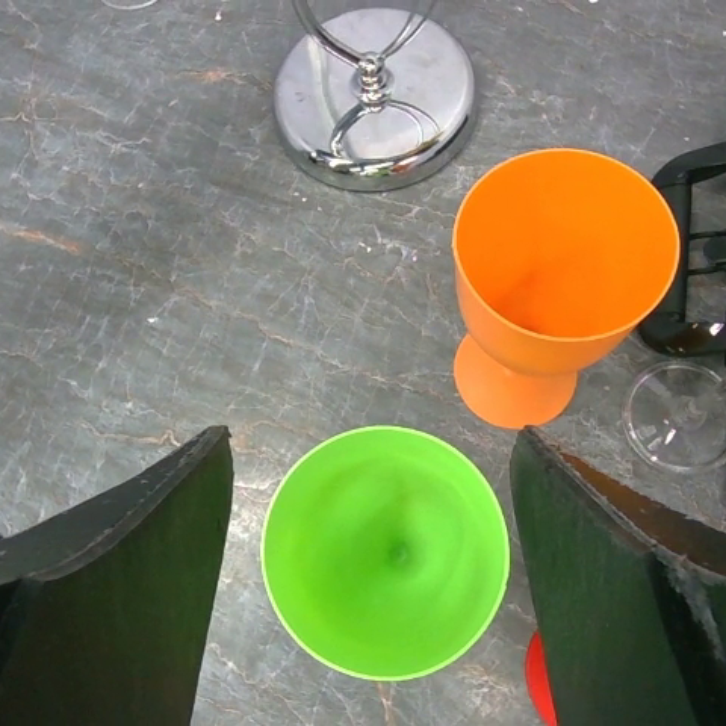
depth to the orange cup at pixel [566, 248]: 313 millimetres
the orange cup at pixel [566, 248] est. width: 80 millimetres
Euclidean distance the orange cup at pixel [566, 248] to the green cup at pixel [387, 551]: 169 millimetres
